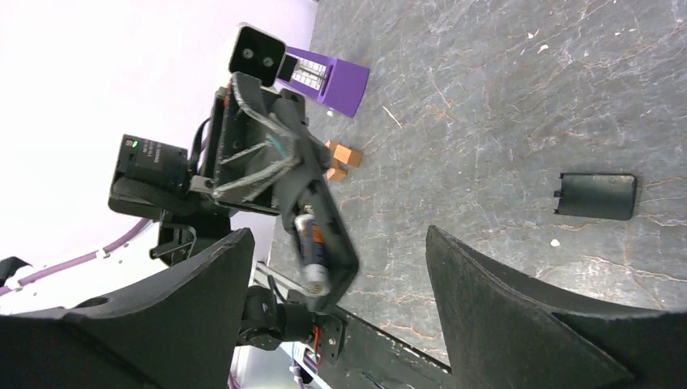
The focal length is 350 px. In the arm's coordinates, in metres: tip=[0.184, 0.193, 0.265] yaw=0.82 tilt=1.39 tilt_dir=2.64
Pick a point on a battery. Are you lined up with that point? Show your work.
Battery: pixel (313, 251)
Spot straight below the gripper: (345, 236)
Gap right in the picture ~ -0.011 m
Gap up in the picture ~ -0.006 m
Picture right, in the arm's axes = (cos(yaw), sin(yaw)) = (cos(0.82), sin(0.82)) = (0.682, 0.731)
Picture up, in the arm's axes = (-sin(yaw), cos(yaw)) = (-0.731, 0.682)
Move = gap right * picture right + gap up * picture up = -0.011 * (0.682, 0.731) + (-0.006) * (-0.731, 0.682) = (-0.003, -0.012) m
Goal = tip + move = (0.184, 0.193) + (-0.003, -0.012) = (0.181, 0.181) m
Length of the move = sqrt((-0.003)**2 + (-0.012)**2) = 0.012 m
Lined up (within 0.02 m)? 0.012 < 0.02, so yes
